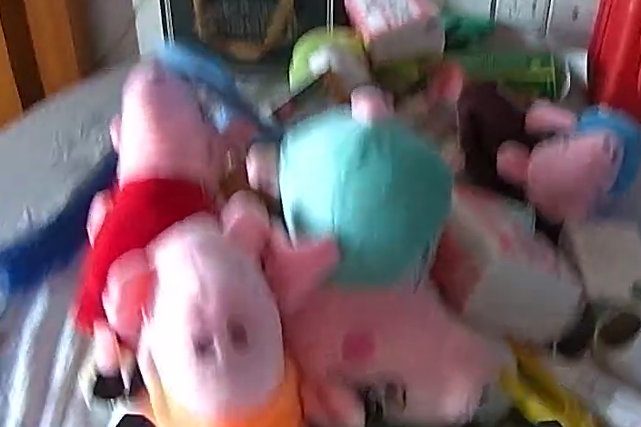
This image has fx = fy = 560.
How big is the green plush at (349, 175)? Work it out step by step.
Actual span ≈ 10.8 cm
Edges: (302, 122), (425, 262)
Span in the image = √((425 - 302)² + (262 - 122)²) = 186 px
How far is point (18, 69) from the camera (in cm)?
82.3
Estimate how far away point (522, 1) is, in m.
0.747
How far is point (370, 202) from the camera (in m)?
0.282
